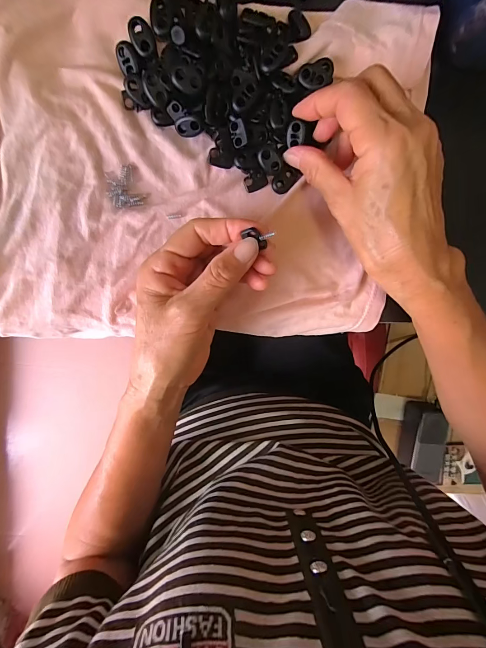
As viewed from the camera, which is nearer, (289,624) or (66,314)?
(289,624)

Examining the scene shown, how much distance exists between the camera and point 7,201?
22.9 cm

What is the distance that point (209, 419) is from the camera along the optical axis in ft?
1.12

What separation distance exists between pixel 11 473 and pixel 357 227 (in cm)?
140.6

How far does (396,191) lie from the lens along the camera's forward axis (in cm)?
17.5

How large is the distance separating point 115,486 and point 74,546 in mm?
74

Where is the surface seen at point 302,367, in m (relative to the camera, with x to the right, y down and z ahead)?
(0.090, 0.065, 0.474)

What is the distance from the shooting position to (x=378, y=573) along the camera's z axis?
0.18 metres

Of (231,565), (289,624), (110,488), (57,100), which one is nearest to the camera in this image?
(289,624)

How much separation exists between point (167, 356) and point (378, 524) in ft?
0.60

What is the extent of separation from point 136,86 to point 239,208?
109 mm

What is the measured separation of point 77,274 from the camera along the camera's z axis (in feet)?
0.77

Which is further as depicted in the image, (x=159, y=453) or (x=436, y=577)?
(x=159, y=453)

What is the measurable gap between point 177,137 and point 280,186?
8.4cm

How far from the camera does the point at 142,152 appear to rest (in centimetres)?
23.1

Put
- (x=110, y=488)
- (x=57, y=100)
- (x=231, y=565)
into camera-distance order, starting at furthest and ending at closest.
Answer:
(x=110, y=488) → (x=57, y=100) → (x=231, y=565)

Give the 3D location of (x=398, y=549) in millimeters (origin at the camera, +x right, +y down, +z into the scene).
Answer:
(96, 140, 195)

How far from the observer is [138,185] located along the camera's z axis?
0.764 feet

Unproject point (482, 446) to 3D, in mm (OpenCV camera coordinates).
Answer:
(205, 105, 269)

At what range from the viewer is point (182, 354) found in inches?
7.87

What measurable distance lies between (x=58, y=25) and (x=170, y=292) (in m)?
0.19

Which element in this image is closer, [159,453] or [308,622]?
[308,622]

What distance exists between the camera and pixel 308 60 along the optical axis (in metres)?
0.22
